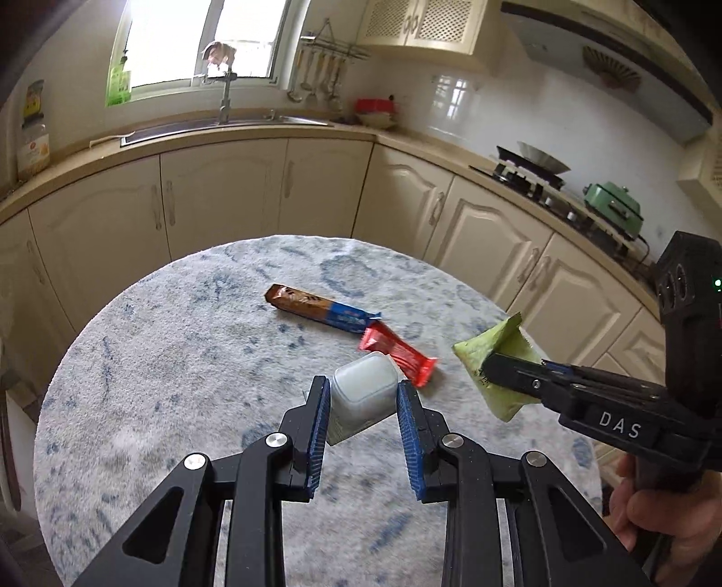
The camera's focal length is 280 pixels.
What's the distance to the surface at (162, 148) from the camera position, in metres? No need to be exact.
It's 0.54 metres away.
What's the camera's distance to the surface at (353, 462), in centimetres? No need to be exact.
20 centimetres from the camera.
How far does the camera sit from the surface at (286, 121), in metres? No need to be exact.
Roughly 1.05 metres.
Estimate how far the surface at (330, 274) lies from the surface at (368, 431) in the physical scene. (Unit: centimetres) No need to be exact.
Roughly 21 centimetres in a straight line.
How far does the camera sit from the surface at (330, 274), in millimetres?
I'd say 369 millimetres.
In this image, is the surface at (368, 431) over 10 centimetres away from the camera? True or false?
True
